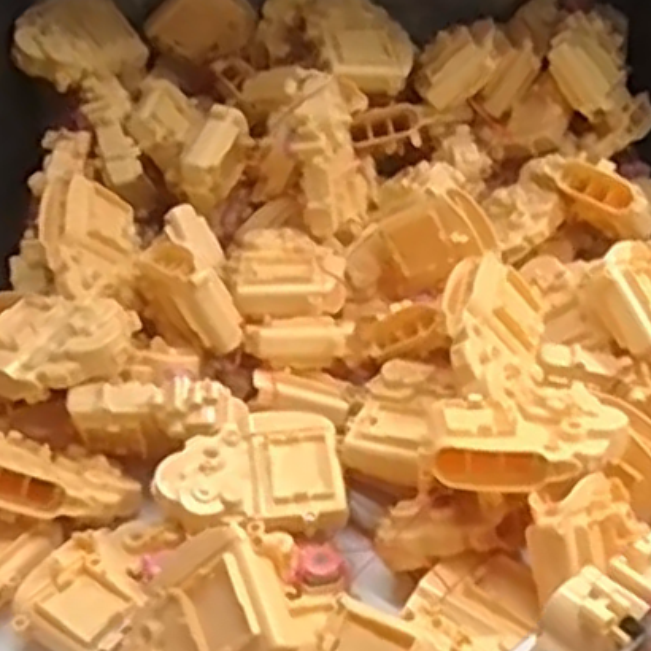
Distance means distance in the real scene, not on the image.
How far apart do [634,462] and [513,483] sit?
0.284 feet

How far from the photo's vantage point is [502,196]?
0.70 metres

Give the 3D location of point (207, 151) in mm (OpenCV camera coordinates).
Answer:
(-76, -112, 658)

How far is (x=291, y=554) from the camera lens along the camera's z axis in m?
0.50

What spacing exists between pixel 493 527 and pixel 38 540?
0.23 metres

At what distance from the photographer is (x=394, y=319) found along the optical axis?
1.962 feet

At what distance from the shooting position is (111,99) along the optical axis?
709mm

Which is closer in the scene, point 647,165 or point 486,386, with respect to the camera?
point 486,386

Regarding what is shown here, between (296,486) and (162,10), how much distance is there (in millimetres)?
414

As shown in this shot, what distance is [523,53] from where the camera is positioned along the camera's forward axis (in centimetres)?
74.5

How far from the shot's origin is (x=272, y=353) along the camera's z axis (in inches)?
23.33

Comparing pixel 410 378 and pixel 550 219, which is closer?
pixel 410 378

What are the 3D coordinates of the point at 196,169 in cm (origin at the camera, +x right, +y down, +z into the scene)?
(-8.3, -10.0, 65.6)

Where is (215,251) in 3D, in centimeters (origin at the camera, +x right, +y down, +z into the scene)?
(-7.4, -4.9, 67.9)

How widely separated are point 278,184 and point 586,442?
303 millimetres

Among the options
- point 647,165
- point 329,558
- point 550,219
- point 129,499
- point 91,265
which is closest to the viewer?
point 329,558

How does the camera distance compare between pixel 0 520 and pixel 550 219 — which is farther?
pixel 550 219

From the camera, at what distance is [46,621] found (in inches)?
18.85

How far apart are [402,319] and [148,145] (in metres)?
0.23

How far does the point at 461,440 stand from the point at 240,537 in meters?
0.12

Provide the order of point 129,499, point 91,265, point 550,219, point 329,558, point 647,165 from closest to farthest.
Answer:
1. point 329,558
2. point 129,499
3. point 91,265
4. point 550,219
5. point 647,165

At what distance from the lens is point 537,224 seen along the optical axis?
68.0cm

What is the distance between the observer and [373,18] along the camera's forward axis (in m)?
0.76
